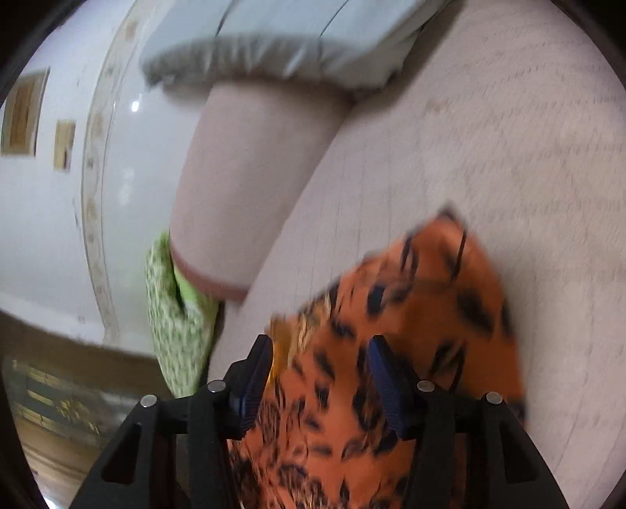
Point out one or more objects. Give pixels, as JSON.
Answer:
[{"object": "grey cushion", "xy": [282, 42]}]

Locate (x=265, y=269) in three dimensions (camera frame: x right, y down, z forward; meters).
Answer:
(-0.089, -0.008, 0.414)

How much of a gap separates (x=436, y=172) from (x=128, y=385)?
1.442 metres

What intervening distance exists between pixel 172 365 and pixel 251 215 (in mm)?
533

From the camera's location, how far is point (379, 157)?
191 millimetres

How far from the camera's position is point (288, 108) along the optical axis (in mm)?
265

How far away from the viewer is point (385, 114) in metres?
0.190

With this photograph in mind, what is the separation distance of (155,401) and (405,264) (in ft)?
0.470

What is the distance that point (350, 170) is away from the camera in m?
0.232

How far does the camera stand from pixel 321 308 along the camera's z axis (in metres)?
0.214

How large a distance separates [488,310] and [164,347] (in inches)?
28.40

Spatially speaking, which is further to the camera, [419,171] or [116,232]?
[116,232]

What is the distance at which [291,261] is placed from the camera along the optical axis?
1.039 feet

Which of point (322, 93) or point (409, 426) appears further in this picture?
point (322, 93)

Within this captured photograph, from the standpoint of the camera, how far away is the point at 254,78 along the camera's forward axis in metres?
0.238

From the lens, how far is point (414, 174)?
0.504 feet

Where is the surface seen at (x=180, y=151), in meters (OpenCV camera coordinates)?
(-0.372, -0.336, 0.522)

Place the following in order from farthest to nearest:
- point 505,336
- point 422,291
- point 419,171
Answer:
point 419,171, point 422,291, point 505,336
